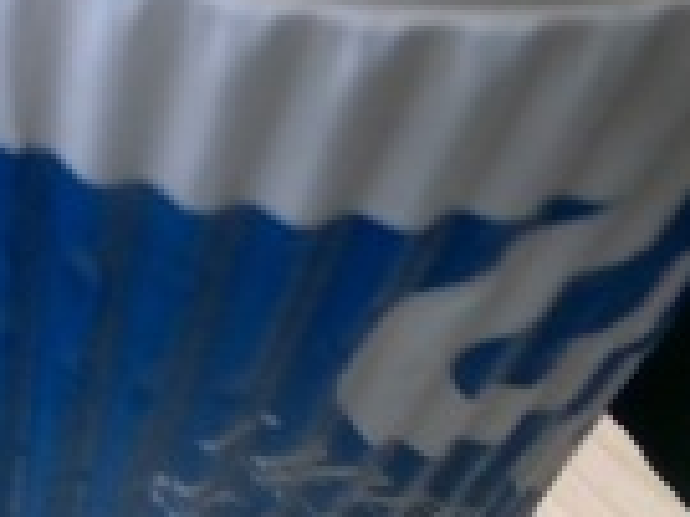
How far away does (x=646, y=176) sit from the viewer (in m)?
0.055

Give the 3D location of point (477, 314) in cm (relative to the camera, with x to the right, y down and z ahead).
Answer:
(0.6, 0.3, 5.9)

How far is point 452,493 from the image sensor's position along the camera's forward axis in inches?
2.91

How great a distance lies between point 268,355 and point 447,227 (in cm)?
1.2

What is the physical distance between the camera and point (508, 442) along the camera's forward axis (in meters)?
0.072

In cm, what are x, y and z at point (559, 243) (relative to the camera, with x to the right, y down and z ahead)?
(1.0, -0.1, 5.7)

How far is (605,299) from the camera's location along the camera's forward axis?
63mm

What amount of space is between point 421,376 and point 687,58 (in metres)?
0.022

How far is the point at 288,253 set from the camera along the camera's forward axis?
0.053 metres

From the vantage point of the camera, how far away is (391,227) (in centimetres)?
5.2

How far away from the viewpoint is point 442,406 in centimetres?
6.5

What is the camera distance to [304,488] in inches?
2.70

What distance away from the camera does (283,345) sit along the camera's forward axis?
5.8 centimetres

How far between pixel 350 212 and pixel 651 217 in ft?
0.052

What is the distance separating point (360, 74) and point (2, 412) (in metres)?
0.032

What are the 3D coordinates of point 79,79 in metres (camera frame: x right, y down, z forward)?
(-0.011, -0.007, 0.045)
